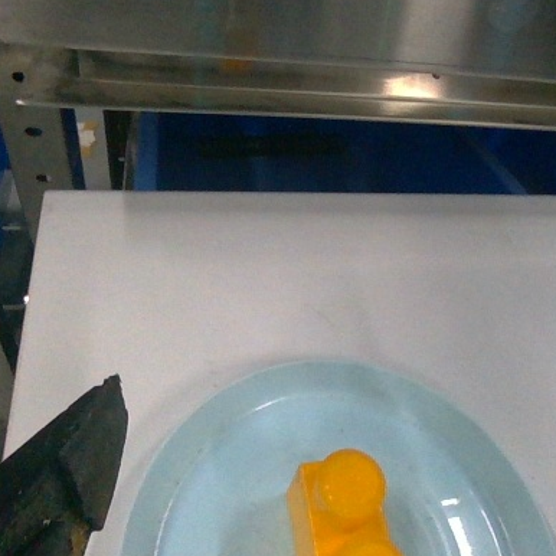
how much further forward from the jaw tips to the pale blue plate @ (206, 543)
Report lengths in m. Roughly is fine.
0.08 m
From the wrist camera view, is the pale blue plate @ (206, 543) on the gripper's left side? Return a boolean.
true
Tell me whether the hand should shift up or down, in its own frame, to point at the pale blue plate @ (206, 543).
down
